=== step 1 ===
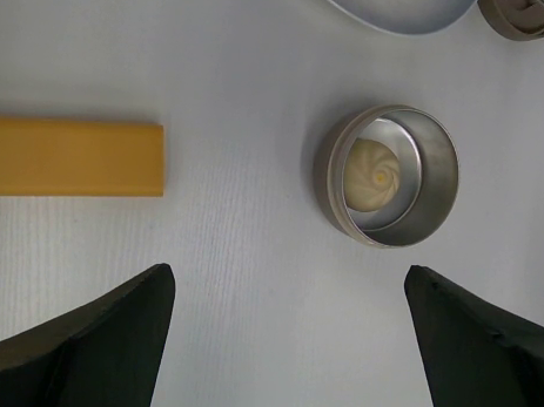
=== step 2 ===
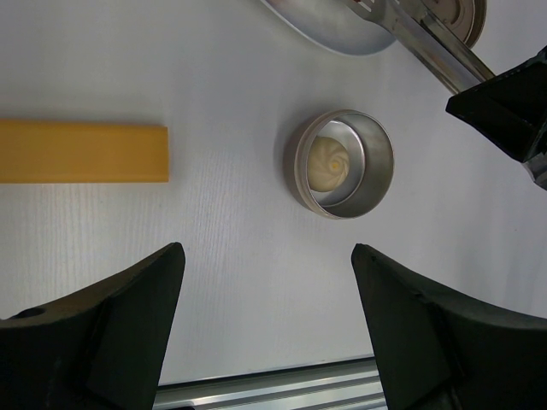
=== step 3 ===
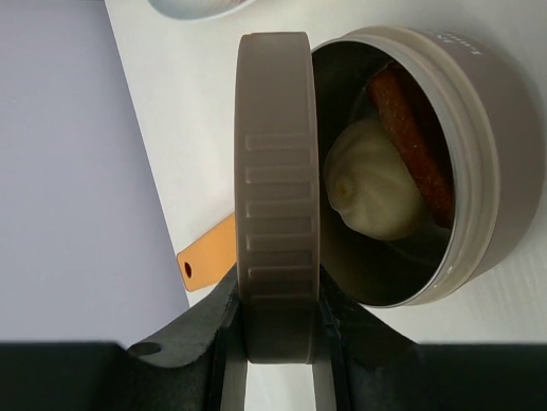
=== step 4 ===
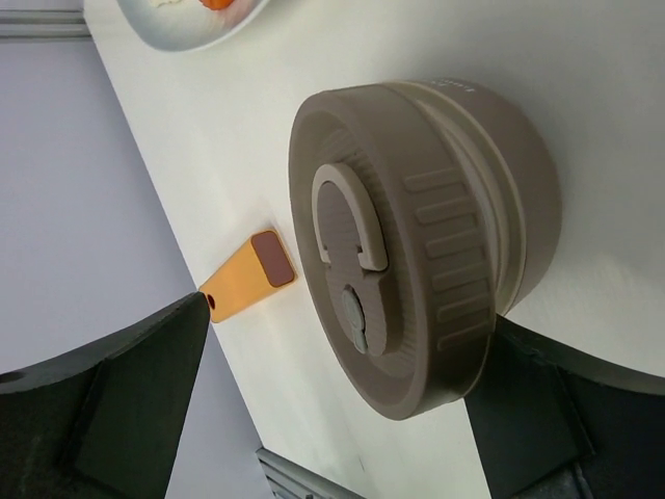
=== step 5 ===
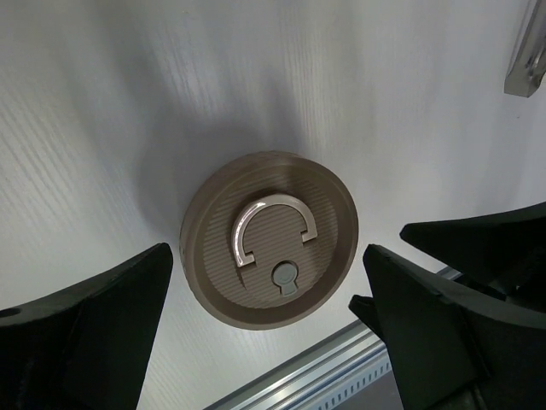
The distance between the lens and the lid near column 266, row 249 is 8.0 in.
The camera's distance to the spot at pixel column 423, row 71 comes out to 11.6 in.
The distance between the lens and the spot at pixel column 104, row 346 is 3.5 in.
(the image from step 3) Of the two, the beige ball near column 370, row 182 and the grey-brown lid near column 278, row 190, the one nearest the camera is the grey-brown lid.
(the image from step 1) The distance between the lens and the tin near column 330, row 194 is 14.2 in.
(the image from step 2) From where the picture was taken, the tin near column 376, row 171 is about 15.1 in away.
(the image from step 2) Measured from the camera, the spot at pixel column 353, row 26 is 14.3 in away.
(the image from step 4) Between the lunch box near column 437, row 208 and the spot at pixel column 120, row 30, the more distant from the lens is the spot at pixel column 120, row 30.
